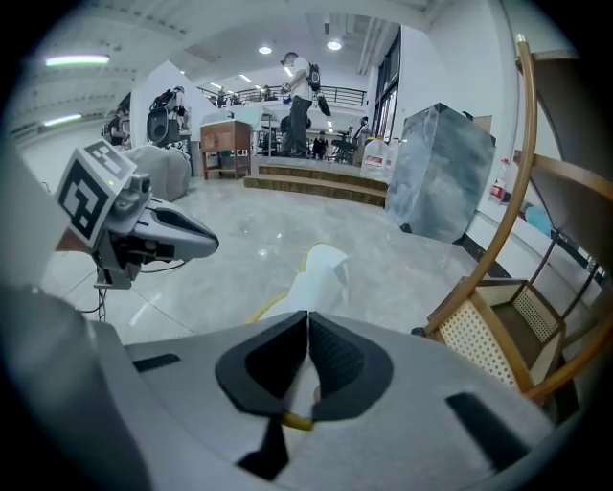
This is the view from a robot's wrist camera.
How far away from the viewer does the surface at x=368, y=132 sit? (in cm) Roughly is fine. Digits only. 453
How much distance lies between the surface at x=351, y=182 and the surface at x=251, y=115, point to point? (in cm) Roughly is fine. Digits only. 165
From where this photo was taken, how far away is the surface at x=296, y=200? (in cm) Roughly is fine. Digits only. 109
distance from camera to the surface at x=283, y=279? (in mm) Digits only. 422
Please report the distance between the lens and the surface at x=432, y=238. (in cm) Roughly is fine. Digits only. 81
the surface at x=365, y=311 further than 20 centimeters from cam yes
